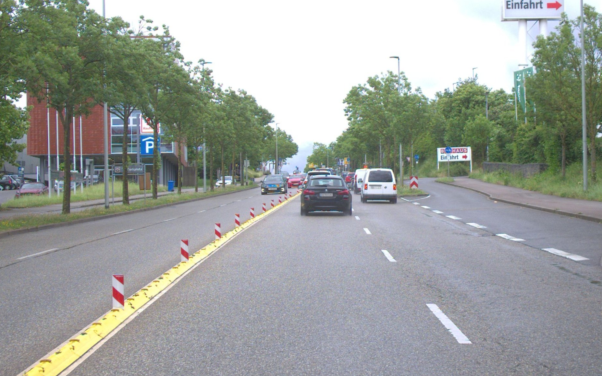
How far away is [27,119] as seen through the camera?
2286 inches

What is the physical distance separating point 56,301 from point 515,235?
16.9 metres

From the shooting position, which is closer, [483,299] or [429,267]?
[483,299]

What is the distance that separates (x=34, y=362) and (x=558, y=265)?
12.1 meters

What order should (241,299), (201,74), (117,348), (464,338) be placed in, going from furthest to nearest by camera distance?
1. (201,74)
2. (241,299)
3. (464,338)
4. (117,348)

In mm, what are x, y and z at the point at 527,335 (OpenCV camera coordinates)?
(2168, 1399, 10630)

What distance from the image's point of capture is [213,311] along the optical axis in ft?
39.9

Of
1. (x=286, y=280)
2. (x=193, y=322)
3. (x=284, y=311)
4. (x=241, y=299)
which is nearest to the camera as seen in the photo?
(x=193, y=322)

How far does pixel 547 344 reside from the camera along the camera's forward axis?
10019 mm

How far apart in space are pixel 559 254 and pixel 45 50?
1794 centimetres

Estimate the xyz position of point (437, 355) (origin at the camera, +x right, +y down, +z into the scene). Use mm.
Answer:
(1146, 1401, 9363)

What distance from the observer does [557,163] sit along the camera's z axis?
242 feet

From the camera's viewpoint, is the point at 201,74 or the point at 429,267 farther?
the point at 201,74

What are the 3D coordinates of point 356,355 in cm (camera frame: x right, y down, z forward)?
(47, 140, 937)

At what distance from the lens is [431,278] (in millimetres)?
16311

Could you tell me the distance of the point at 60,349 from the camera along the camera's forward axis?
957 centimetres

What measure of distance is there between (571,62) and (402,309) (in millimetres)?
51476

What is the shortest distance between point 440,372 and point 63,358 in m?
3.10

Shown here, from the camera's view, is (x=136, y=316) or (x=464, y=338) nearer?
(x=464, y=338)

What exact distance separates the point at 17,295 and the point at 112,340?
4.54 m

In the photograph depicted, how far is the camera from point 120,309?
37.5ft

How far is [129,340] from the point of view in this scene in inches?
399

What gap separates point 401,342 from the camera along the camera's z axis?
10067 millimetres
